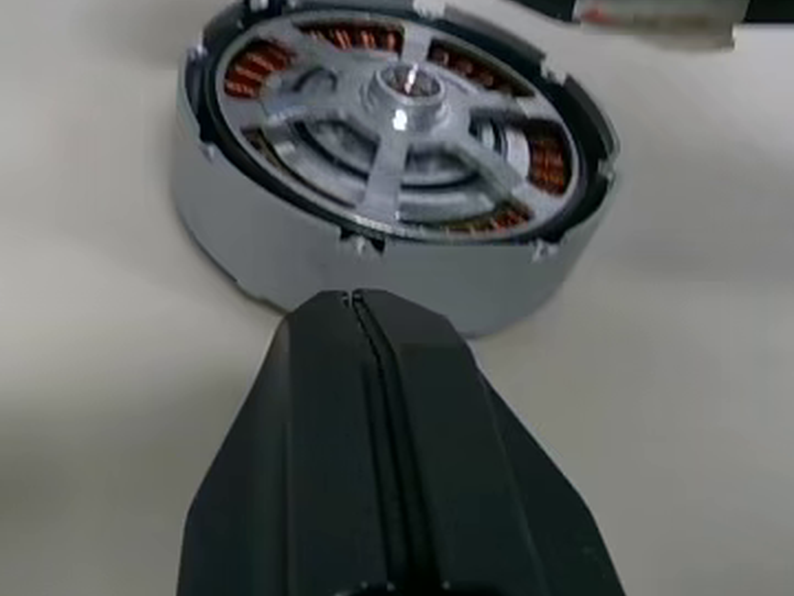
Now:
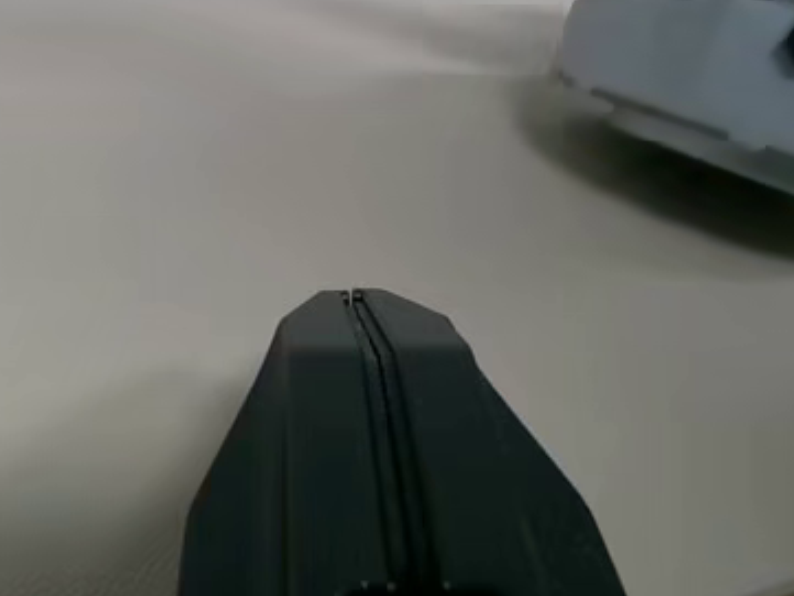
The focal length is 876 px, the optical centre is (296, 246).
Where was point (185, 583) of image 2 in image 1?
on the gripper
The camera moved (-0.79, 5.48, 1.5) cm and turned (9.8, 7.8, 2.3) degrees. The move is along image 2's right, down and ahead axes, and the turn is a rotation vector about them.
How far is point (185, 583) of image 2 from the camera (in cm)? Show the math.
Match in image 1: it moves with the camera, so can't triangulate
Depth ≈ 7.1 cm
